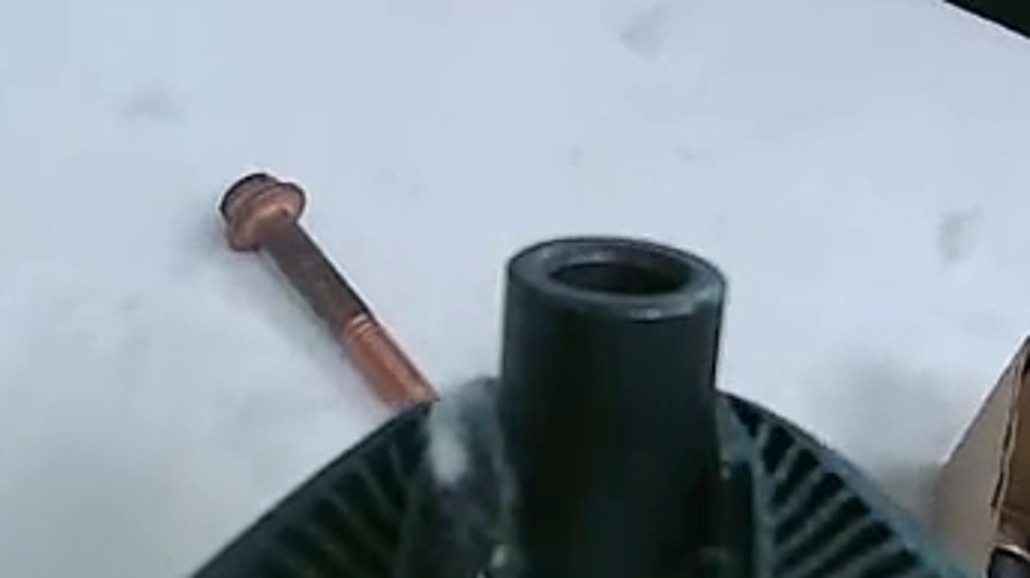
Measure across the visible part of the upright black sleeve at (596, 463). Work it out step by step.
Physical size ≈ 2.0 cm
Edges: (502, 458), (720, 471)
Size in the image = √((720 − 502)² + (471 − 458)²) = 218 px
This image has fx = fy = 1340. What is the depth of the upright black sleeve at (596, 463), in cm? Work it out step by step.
Distance = focal length × physical size ÷ size in the image = 1340 × 2.0 ÷ 218 = 12.3 cm
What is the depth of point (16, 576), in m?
0.248
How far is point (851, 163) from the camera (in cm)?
42.0
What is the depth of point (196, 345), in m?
0.296
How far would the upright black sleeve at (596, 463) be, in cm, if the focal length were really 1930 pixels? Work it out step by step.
Distance = focal length × physical size ÷ size in the image = 1930 × 2.0 ÷ 218 = 17.7 cm
